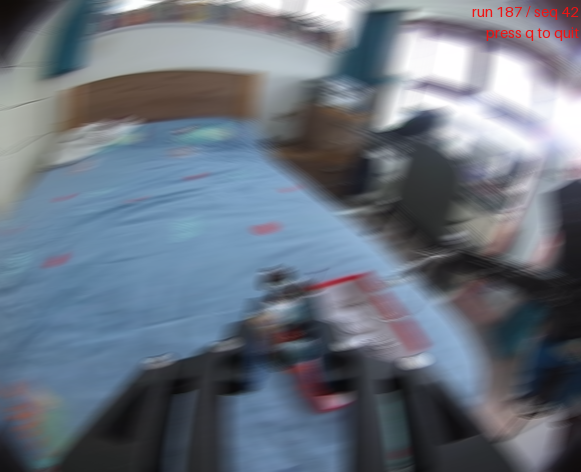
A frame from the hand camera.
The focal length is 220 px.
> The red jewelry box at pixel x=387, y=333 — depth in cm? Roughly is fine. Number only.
37
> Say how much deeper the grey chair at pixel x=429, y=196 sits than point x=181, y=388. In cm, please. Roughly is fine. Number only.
84
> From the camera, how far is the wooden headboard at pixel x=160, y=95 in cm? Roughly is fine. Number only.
114
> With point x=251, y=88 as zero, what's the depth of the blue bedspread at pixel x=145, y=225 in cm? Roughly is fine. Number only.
-94
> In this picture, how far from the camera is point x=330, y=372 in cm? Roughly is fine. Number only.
7
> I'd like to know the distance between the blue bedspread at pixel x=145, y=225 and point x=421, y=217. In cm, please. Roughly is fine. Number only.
115
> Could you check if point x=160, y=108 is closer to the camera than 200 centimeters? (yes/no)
Yes
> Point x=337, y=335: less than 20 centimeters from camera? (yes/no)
Yes
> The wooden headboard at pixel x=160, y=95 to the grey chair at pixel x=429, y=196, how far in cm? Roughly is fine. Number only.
182
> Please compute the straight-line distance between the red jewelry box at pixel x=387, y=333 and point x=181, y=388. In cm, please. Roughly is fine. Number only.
40
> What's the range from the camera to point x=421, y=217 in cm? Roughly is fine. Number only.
98
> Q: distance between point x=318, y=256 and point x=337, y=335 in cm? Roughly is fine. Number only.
43
